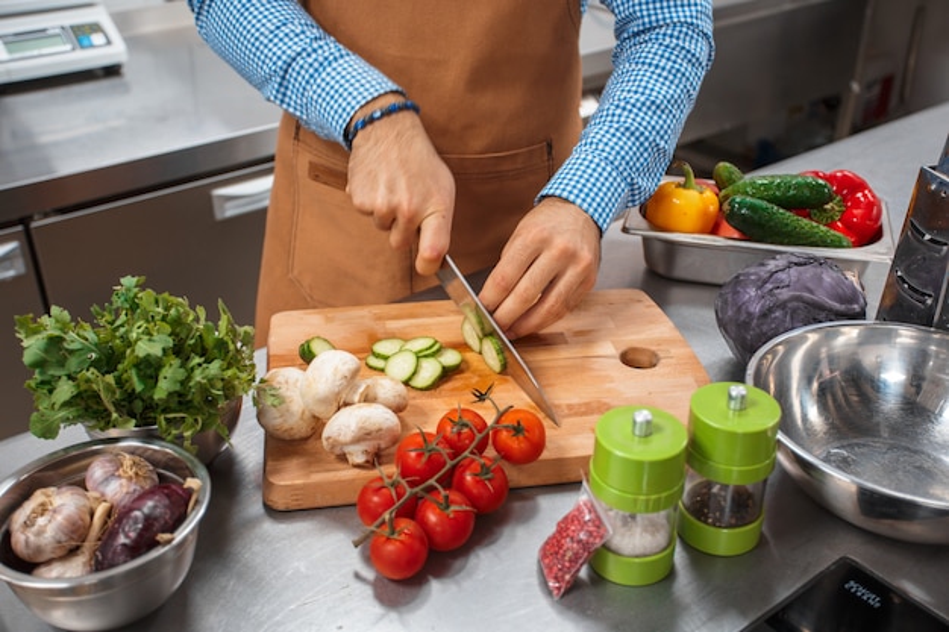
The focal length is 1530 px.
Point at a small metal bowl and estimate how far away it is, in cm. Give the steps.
Position in the image: (199, 441)
Opposite edges: (90, 437), (234, 429)
Span in pixels = sqrt((234 - 90)^2 + (437 - 429)^2) = 144 px
True span ≈ 12.4 cm
Distance = focal length * true span / span in pixels = 1530 * 12.4 / 144 = 131.8 cm
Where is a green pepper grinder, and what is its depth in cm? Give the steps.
Position in the image: (637, 491)
Opposite edges: (634, 585), (640, 406)
Span in pixels = sqrt((640 - 634)^2 + (585 - 406)^2) = 179 px
True span ≈ 13.8 cm
Distance = focal length * true span / span in pixels = 1530 * 13.8 / 179 = 118.0 cm
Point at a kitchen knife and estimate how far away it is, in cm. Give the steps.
Position in the image: (491, 328)
Opposite edges: (441, 264), (558, 425)
Span in pixels = sqrt((558 - 441)^2 + (425 - 264)^2) = 199 px
True span ≈ 18.9 cm
Distance = focal length * true span / span in pixels = 1530 * 18.9 / 199 = 145.3 cm
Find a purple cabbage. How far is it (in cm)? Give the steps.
Position in the image: (784, 300)
Opposite edges: (716, 319), (857, 281)
Span in pixels = sqrt((857 - 716)^2 + (319 - 281)^2) = 146 px
True span ≈ 13.7 cm
Distance = focal length * true span / span in pixels = 1530 * 13.7 / 146 = 143.6 cm
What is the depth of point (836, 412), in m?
1.39
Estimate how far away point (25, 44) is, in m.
2.15
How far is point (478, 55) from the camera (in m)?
1.62
